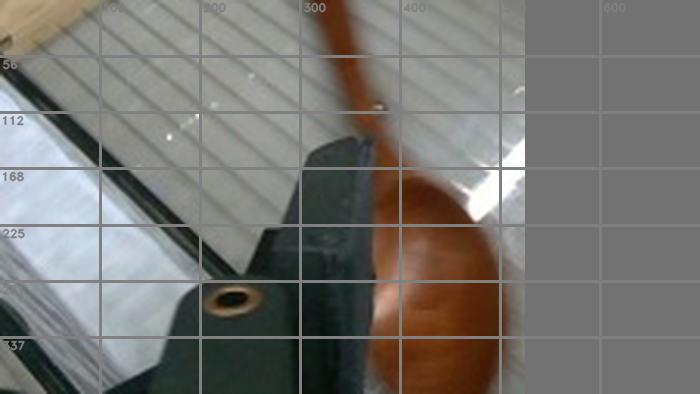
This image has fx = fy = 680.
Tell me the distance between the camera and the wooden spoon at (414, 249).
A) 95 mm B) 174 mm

B

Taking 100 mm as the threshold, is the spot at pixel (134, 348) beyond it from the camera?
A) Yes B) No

A

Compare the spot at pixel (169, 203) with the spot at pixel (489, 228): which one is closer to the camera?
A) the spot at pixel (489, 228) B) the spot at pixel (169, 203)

A

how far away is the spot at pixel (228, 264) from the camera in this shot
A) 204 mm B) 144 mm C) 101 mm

A

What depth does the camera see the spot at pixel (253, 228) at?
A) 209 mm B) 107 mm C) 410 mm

A

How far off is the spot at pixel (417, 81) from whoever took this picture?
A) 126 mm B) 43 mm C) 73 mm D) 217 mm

D

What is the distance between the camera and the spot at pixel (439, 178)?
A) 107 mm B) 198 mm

B

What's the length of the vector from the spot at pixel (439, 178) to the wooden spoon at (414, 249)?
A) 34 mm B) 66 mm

A

